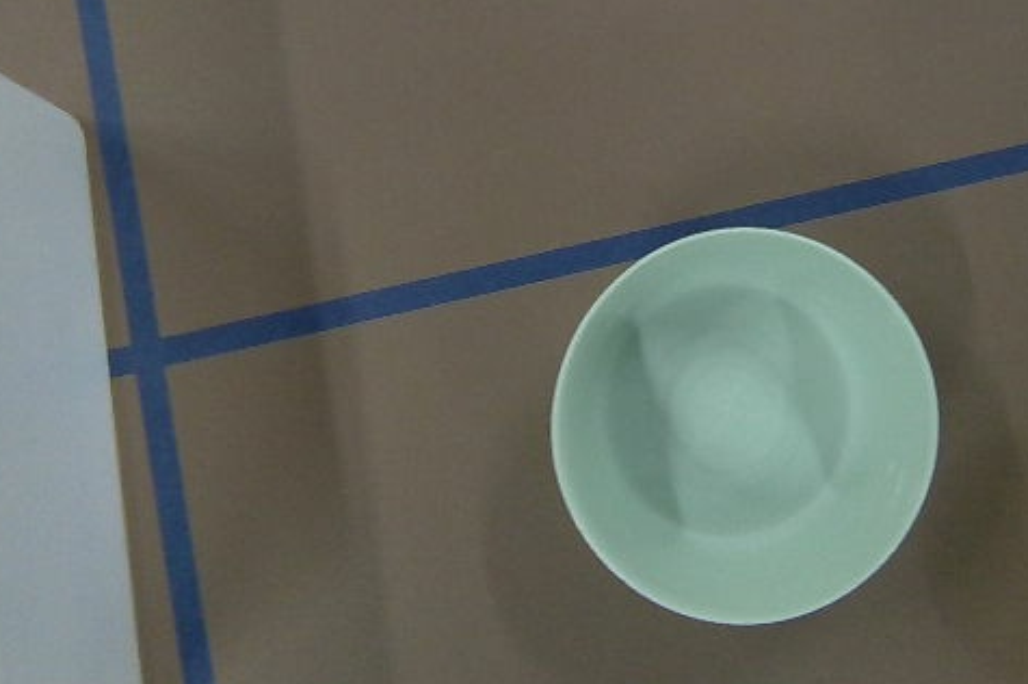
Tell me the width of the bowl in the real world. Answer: 11.9 cm
